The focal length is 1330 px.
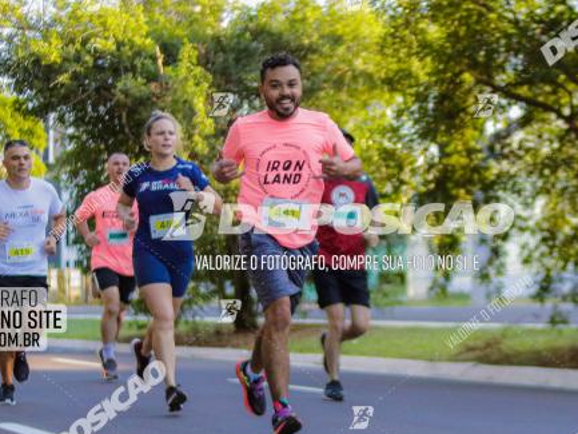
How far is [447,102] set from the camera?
15667 millimetres

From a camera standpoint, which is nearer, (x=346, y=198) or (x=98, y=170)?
(x=346, y=198)

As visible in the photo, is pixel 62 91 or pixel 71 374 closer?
pixel 71 374

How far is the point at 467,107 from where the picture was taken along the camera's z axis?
615 inches

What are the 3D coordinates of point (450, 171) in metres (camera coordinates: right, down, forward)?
(1.94, -0.54, 15.94)

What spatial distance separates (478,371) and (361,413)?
5.51 m

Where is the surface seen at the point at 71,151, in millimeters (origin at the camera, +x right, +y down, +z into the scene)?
(-3859, -1159, 23945)

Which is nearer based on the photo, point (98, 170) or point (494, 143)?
point (494, 143)

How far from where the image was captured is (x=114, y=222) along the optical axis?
44.3 ft

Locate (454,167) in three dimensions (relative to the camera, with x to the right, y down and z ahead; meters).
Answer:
(1.98, -0.59, 15.94)

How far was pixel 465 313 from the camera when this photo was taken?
34372mm

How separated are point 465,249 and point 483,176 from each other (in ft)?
3.20

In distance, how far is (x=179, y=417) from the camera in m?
9.69

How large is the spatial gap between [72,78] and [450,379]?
11.2m

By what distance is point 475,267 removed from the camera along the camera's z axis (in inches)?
623

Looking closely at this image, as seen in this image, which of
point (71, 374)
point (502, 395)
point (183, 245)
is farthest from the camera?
point (71, 374)

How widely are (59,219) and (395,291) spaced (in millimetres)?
14040

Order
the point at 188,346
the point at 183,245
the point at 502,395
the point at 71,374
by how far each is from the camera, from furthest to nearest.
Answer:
the point at 188,346, the point at 71,374, the point at 502,395, the point at 183,245

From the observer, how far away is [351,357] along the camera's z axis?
56.3ft

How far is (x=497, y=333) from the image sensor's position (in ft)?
63.2

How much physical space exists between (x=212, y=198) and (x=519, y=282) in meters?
7.84

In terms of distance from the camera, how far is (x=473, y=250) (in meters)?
15.9

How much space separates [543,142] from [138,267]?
7380 mm
